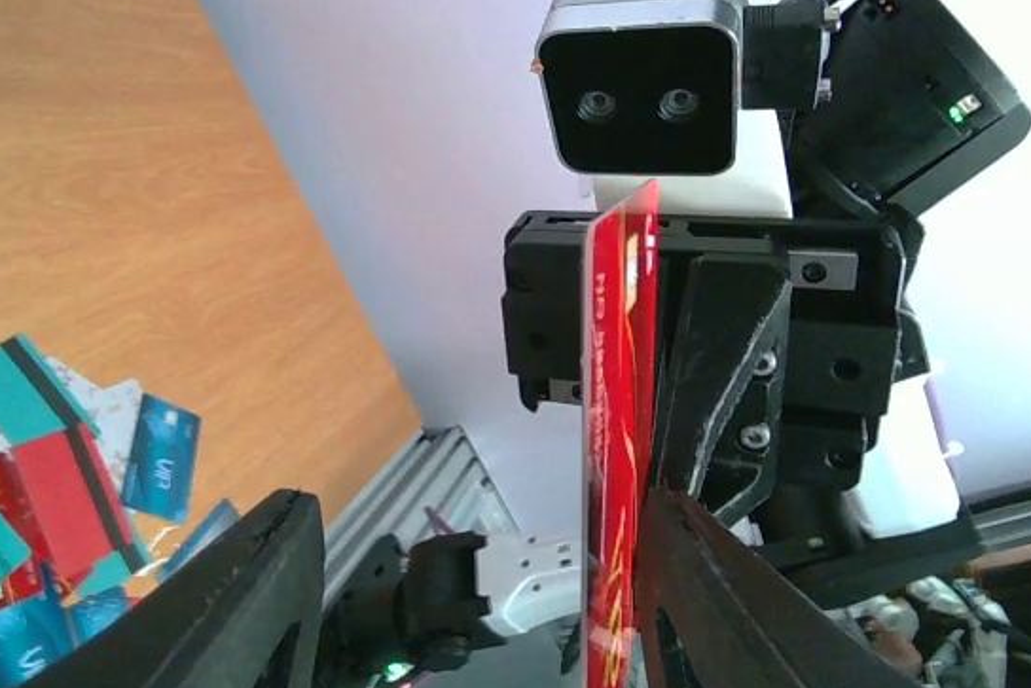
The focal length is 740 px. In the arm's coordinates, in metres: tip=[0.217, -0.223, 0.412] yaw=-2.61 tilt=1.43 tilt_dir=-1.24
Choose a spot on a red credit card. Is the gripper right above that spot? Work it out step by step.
Red credit card: pixel (609, 546)
Spot straight below the gripper: left of the image
Offset right in the image ≈ 0.016 m
Offset up in the image ≈ 0.002 m
Image right, in the arm's axes = (cos(yaw), sin(yaw)) = (cos(-2.61), sin(-2.61)) = (-0.862, -0.507)
Image up, in the arm's axes = (-sin(yaw), cos(yaw)) = (0.507, -0.862)
Move = offset right · image right + offset up · image up = 0.016 · (-0.862, -0.507) + 0.002 · (0.507, -0.862) = (-0.013, -0.010) m
Target = tip + move = (0.217, -0.223) + (-0.013, -0.010) = (0.204, -0.233) m
Length of the move = √((-0.013)² + (-0.010)²) = 0.016 m
Lined up (within 0.02 m)? 0.016 < 0.02, so yes
